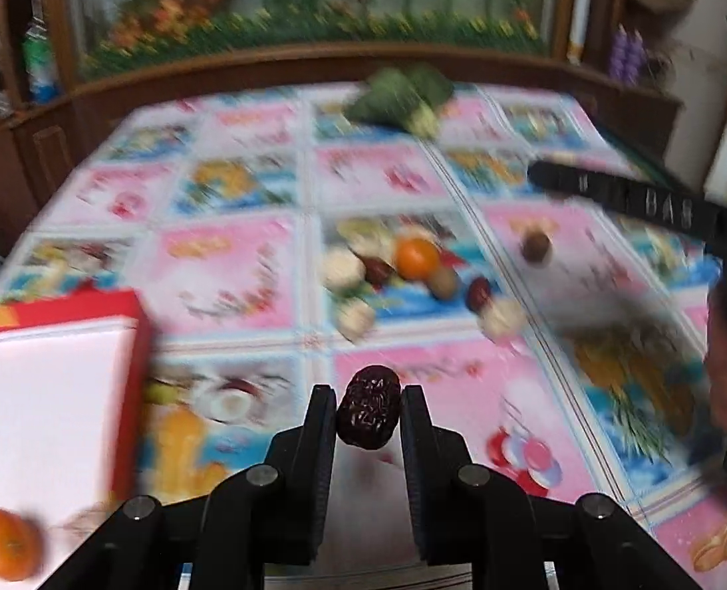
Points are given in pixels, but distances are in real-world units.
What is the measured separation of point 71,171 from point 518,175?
1.490 metres

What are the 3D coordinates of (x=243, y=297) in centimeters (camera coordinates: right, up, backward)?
(-8.2, -0.2, -27.4)

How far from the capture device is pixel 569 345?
0.804 feet

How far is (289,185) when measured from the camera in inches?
15.42

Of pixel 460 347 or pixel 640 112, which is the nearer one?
pixel 460 347

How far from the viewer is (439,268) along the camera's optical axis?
0.886 ft

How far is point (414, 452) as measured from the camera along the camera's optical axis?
0.091 metres

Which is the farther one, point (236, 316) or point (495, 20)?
point (495, 20)

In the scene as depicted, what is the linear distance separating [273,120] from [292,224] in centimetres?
26.9

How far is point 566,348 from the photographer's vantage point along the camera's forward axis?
0.243 m

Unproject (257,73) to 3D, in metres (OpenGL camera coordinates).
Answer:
(-0.336, 0.699, -1.132)

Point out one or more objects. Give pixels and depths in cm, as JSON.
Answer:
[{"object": "brown fruit", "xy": [535, 246], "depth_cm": 29.7}, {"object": "wrinkled dark red date", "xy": [368, 413], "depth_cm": 11.8}, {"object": "orange", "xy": [417, 258], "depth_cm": 27.4}]

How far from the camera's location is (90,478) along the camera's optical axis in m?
0.155

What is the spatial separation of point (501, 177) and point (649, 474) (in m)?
0.338

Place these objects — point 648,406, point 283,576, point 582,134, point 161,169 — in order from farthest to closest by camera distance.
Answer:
point 582,134, point 161,169, point 648,406, point 283,576

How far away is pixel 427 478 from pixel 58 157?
5.252ft

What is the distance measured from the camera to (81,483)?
0.499 ft

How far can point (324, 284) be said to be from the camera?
282 millimetres
